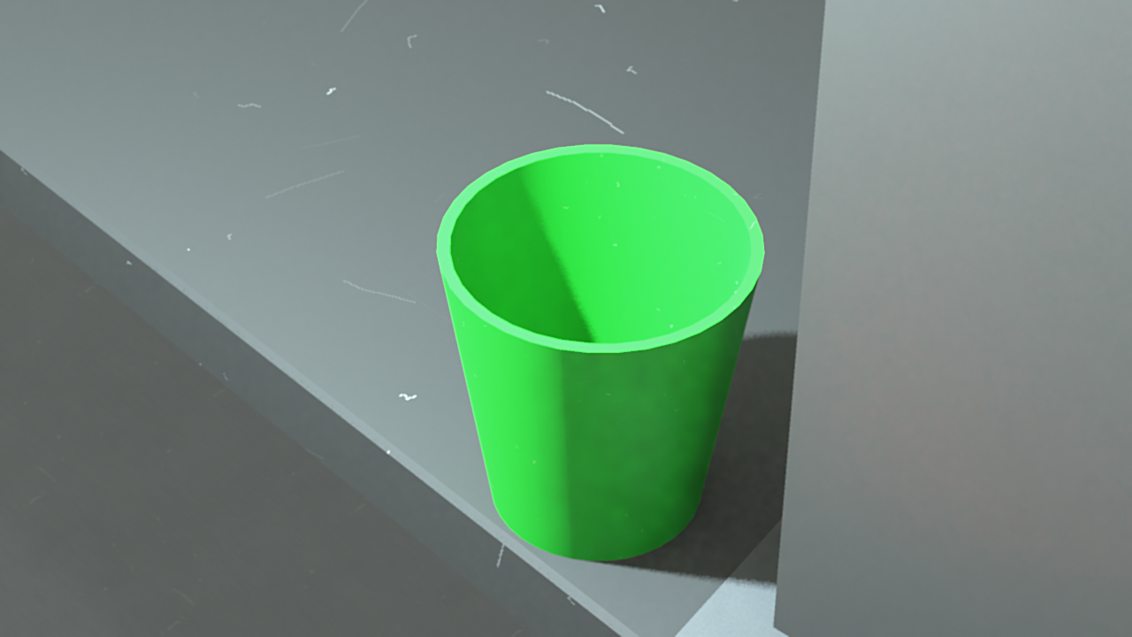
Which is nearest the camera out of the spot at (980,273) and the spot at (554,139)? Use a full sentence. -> Between the spot at (980,273) and the spot at (554,139), the one more in the foreground is the spot at (980,273).
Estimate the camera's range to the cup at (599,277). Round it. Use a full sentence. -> By my estimate, the cup at (599,277) is 27 in from the camera.
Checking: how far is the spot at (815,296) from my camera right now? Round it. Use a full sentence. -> The camera depth at the spot at (815,296) is 23 in.
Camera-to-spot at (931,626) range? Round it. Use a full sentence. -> The distance from the camera to the spot at (931,626) is 24 in.
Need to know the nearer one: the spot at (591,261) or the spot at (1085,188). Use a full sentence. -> Comparing how far the spot at (591,261) and the spot at (1085,188) are from the camera, the nearer is the spot at (1085,188).
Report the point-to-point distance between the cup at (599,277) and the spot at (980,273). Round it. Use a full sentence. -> The distance of the cup at (599,277) from the spot at (980,273) is about 7 in.
